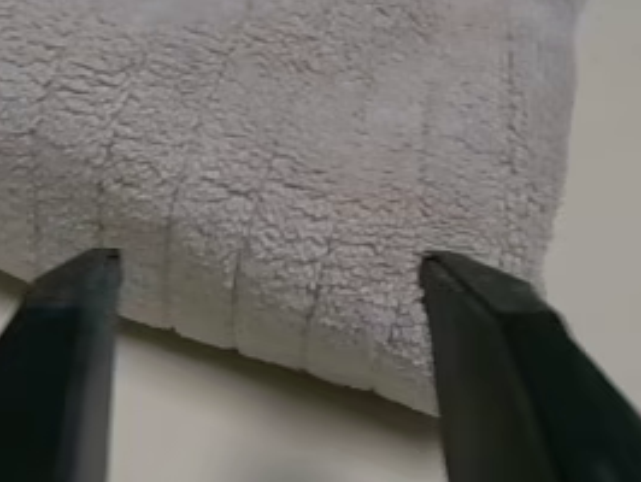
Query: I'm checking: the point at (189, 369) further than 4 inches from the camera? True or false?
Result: true
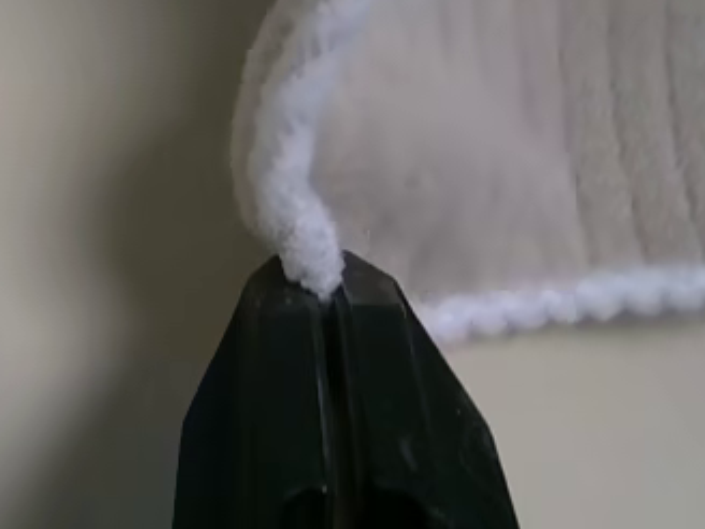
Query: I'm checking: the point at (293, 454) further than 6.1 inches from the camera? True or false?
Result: false
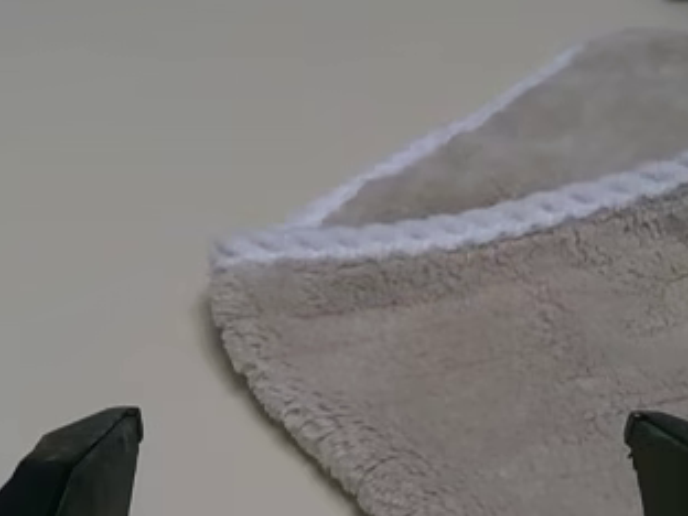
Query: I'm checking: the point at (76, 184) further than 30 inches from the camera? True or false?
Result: false
